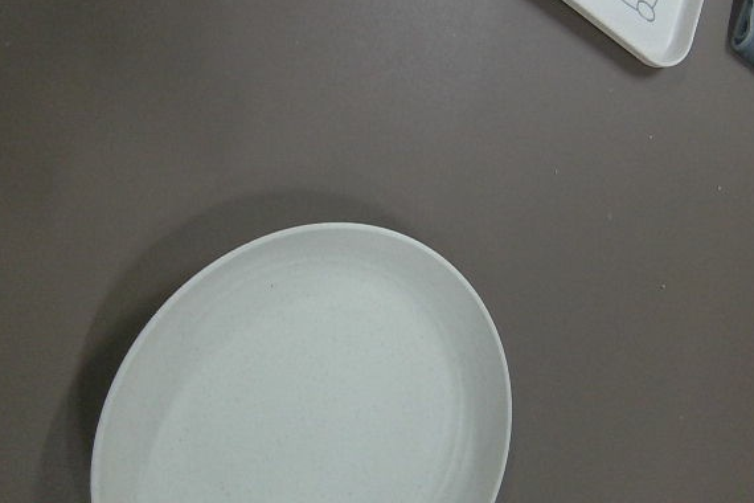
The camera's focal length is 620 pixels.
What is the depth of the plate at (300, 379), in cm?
32.9
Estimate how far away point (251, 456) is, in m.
0.300
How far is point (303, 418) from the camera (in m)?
0.314
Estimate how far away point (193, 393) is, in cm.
28.5
